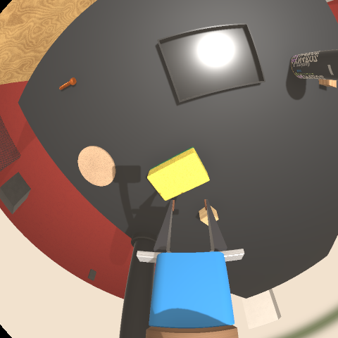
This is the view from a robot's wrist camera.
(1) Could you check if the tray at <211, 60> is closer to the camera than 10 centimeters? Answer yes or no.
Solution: no
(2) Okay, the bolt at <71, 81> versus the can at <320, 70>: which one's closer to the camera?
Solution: can
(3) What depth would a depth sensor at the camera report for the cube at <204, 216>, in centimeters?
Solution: 32.7
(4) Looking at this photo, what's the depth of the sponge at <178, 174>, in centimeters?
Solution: 27.2
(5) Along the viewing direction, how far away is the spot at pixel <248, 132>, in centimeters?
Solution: 25.9
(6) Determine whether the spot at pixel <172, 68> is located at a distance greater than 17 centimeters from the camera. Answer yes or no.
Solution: yes
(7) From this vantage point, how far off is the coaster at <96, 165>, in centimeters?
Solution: 30.9
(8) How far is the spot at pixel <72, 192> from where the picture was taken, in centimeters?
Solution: 143.3
